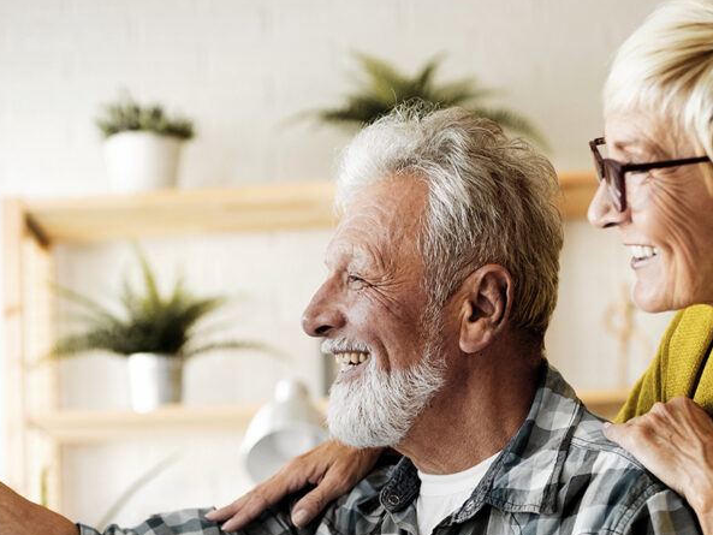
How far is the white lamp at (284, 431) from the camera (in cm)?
278.7
